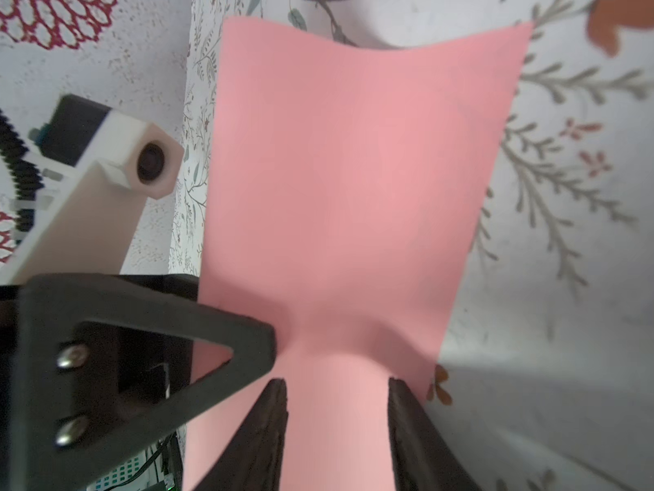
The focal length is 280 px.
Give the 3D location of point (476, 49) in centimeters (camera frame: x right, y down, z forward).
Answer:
(4.1, -5.1, 7.3)

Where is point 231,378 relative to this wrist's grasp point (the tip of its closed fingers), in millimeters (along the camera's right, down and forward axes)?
(-37, -3, 6)

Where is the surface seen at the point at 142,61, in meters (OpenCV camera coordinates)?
(-0.263, -0.247, 0.397)

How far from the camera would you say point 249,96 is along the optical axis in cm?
11.2

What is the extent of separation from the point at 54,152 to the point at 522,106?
173 mm

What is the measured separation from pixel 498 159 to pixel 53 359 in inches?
5.54

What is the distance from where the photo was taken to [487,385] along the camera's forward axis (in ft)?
0.243

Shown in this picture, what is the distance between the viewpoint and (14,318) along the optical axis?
94 mm

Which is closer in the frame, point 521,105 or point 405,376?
point 521,105

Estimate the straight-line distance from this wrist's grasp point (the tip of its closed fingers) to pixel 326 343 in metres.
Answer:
0.024

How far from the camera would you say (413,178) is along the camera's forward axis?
0.282 feet

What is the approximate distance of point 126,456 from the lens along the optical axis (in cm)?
9.2

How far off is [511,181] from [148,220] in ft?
1.840

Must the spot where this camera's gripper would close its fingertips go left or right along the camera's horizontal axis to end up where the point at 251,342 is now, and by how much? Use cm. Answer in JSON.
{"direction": "left", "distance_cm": 3.0}

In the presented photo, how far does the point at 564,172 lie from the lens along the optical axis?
2.35 inches

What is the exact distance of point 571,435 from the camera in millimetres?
60

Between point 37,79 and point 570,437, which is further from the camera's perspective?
point 37,79

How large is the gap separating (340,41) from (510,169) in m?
0.088

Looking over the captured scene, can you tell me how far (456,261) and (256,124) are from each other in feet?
0.294

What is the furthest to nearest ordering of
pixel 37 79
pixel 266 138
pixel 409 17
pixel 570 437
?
pixel 37 79 > pixel 266 138 > pixel 409 17 > pixel 570 437

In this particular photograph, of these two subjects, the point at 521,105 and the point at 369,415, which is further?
the point at 369,415

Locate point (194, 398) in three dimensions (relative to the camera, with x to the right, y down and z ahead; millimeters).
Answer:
(-46, 50, 99)

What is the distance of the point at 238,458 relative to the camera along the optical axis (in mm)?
63

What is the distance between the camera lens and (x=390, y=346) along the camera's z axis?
0.320 feet

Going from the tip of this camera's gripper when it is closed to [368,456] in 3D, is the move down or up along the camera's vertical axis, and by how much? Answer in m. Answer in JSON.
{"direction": "down", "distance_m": 0.027}

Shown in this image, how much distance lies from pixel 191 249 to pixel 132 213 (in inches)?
9.01

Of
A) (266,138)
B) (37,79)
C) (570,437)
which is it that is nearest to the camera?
(570,437)
